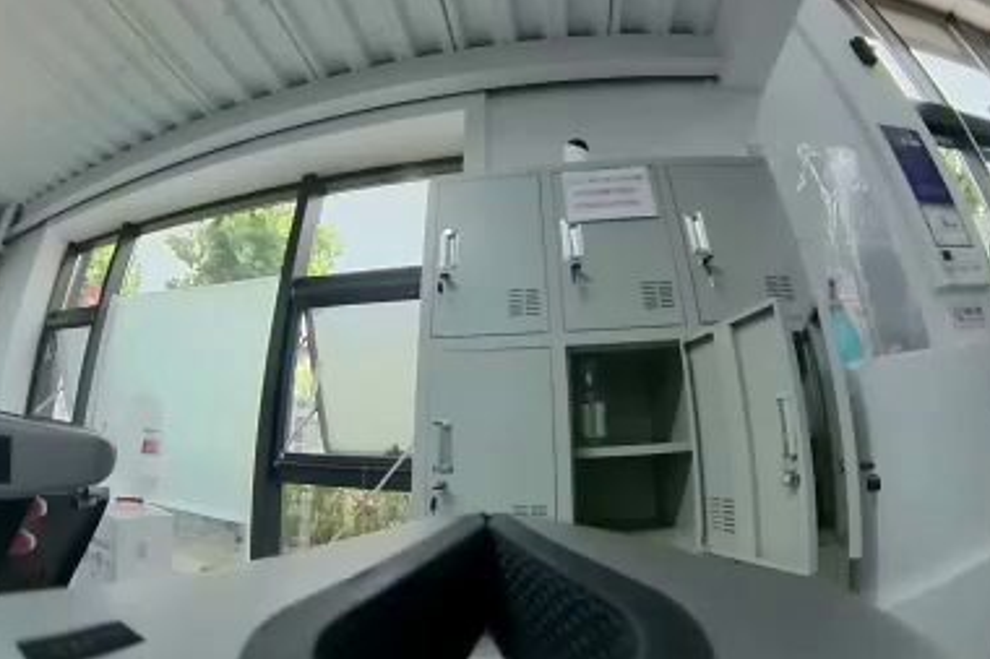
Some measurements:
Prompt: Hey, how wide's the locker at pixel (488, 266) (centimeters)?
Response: 27.0

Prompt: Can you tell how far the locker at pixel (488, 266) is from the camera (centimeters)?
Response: 89.8

